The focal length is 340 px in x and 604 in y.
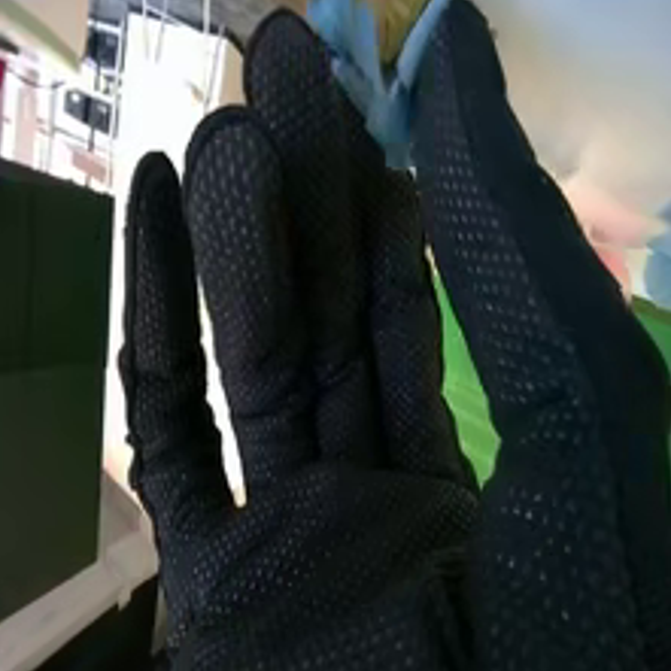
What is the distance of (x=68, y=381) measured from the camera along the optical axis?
0.527 meters

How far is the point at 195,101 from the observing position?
2594 mm

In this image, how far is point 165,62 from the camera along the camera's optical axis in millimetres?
2661

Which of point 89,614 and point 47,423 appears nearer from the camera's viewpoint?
point 47,423

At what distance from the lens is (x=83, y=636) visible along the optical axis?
90.96 inches

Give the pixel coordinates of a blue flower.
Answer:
(356, 62)

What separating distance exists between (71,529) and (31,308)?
204mm

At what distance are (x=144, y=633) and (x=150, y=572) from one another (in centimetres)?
31.1

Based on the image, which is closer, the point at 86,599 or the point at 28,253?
the point at 28,253

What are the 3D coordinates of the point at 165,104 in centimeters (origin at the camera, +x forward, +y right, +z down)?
(265.0, -131.4, -100.4)

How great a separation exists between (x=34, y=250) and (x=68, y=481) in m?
0.202

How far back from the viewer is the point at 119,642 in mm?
2551

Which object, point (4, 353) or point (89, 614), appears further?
point (89, 614)

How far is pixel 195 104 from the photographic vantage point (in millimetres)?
2594

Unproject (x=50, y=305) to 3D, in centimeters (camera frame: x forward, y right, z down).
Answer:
(50.1, -41.6, -2.5)

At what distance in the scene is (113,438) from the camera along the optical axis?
9.593ft

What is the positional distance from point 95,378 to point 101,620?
2491 millimetres

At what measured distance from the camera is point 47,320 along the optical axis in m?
0.500
